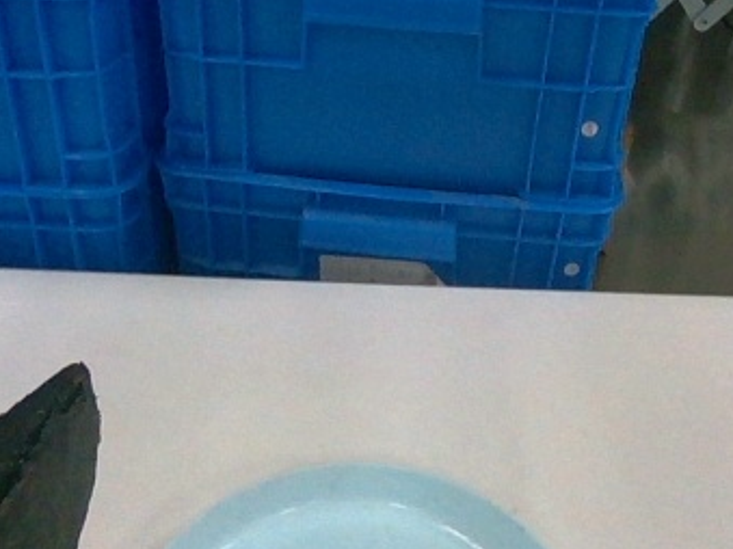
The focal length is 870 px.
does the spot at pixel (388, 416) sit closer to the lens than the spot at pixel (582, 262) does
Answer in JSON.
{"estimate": true}
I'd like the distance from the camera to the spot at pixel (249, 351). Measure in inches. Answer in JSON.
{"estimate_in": 20.1}
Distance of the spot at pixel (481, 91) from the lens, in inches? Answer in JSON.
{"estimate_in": 21.1}
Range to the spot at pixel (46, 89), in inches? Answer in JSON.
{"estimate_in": 20.3}
